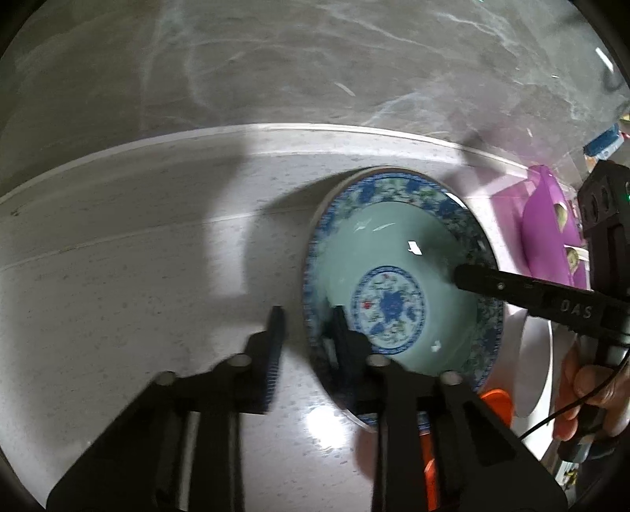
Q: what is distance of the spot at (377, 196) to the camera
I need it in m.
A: By my estimate, the spot at (377, 196) is 0.133 meters from the camera.
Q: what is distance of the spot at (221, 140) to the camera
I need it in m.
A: By my estimate, the spot at (221, 140) is 0.084 meters from the camera.
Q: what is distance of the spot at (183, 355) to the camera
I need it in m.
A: By my estimate, the spot at (183, 355) is 0.109 meters from the camera.
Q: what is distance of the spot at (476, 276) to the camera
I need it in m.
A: By my estimate, the spot at (476, 276) is 0.133 meters from the camera.
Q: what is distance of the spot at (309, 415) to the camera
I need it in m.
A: By my estimate, the spot at (309, 415) is 0.117 meters from the camera.
